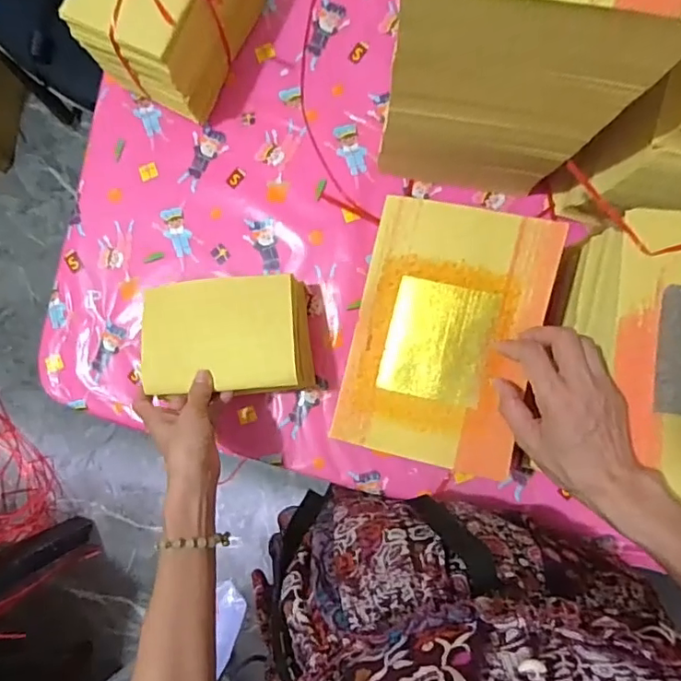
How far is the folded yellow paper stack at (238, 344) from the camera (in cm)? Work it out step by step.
Edge pixels: (141, 337), (310, 337)
True span ~ 17.3 cm
Span in the image = 310 - 141 = 169 px
Focal length ~ 550 px
Distance = focal length * true span / span in the image = 550 * 17.3 / 169 = 56.3 cm
